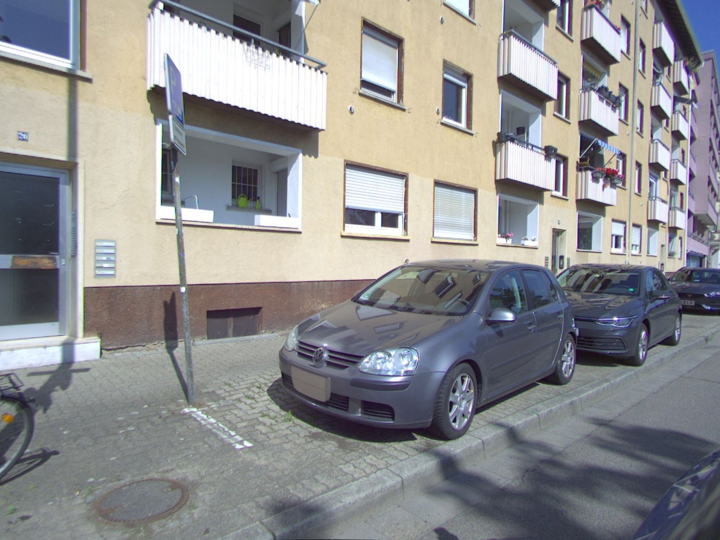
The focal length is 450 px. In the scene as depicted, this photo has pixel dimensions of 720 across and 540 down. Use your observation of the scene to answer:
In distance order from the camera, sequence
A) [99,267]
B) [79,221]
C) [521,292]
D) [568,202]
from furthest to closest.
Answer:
1. [568,202]
2. [99,267]
3. [79,221]
4. [521,292]

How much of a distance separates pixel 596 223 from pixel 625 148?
3.94m

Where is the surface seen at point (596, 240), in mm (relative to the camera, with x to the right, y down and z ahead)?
(9521, -1176, 18774)

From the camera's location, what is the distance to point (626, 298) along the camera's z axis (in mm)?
6977

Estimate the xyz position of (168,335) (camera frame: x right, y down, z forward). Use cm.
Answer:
(-279, 92, 632)

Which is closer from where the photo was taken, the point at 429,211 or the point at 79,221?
the point at 79,221

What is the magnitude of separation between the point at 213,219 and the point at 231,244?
0.48 meters

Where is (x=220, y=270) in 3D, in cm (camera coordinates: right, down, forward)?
(-219, 1, 686)

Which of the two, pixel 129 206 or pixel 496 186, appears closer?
pixel 129 206

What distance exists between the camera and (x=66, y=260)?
5.71 metres

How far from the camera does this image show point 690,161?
32.1 metres

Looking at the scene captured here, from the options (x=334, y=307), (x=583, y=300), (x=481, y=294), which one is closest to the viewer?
(x=481, y=294)

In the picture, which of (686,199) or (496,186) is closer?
(496,186)

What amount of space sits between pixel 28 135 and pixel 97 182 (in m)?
0.88

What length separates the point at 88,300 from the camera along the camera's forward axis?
219 inches

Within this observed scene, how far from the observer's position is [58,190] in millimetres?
5481

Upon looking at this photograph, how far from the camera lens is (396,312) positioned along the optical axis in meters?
4.11

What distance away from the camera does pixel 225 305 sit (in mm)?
6941

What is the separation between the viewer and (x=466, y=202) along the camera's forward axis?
11827 millimetres

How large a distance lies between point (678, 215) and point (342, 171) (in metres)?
26.9

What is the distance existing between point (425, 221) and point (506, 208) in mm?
6252

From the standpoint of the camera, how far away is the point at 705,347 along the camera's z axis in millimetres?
9304

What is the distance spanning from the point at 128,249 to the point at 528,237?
463 inches
